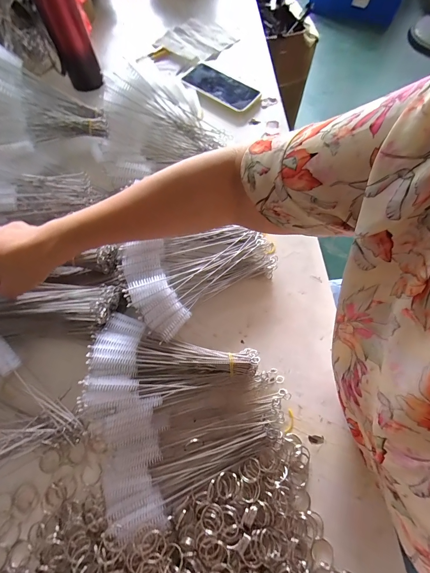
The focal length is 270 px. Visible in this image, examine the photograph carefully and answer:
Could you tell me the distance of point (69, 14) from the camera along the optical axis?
459mm

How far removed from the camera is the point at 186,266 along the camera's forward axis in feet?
1.255

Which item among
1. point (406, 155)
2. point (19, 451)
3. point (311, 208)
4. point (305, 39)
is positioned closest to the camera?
point (406, 155)

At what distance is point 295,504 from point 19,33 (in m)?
0.842

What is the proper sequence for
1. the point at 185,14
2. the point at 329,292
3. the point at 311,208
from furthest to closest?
the point at 185,14, the point at 329,292, the point at 311,208

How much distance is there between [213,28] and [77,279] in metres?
0.669

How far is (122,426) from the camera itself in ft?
0.984

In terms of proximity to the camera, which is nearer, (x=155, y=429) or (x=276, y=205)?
(x=276, y=205)

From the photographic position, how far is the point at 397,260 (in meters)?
0.200

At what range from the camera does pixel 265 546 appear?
11.01 inches

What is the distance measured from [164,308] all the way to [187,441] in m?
0.160

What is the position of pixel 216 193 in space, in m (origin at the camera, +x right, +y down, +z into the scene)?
(0.002, -0.093, 0.271)

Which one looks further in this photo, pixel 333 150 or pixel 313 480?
pixel 313 480

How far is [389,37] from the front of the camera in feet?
5.271

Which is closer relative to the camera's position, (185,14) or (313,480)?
(313,480)

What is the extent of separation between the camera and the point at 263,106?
55.0cm

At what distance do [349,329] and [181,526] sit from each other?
27.7 cm

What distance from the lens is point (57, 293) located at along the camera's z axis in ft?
1.156

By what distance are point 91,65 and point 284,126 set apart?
40.9 centimetres

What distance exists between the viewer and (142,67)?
0.435 meters

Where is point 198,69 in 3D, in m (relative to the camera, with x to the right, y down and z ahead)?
(-0.034, -0.449, 0.558)

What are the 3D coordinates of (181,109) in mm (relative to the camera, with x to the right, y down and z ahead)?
(-58, -307, 469)

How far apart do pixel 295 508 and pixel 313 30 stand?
152.2 cm
